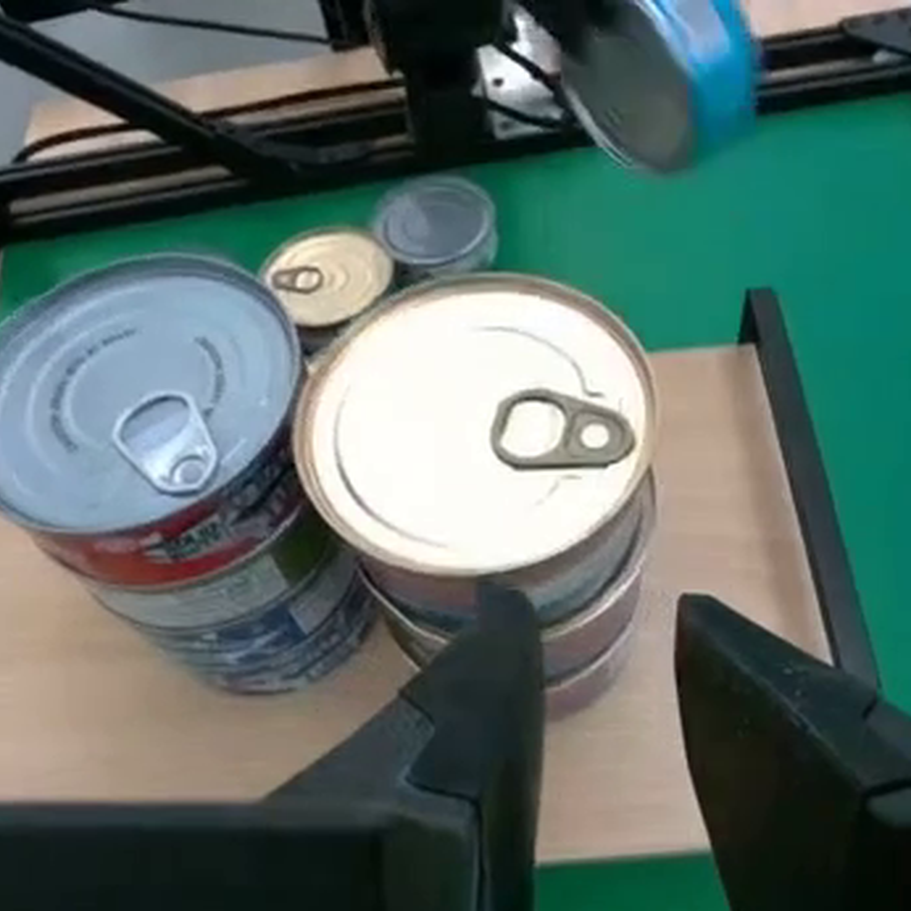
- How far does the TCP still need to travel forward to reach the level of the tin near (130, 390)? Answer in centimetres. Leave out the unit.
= 11.3
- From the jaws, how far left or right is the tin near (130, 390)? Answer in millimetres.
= 112 to the left
